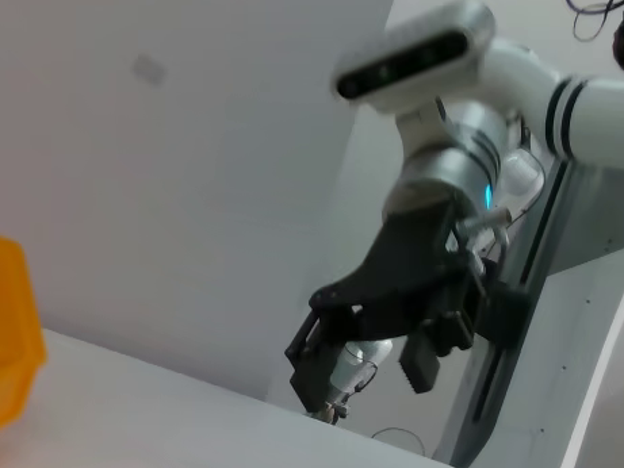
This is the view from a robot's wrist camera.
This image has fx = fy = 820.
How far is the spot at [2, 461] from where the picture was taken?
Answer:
approximately 47.8 centimetres
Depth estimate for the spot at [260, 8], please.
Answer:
approximately 77.4 centimetres
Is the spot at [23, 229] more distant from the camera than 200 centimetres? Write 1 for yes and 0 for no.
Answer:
0
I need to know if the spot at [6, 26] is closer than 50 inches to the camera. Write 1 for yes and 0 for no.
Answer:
1
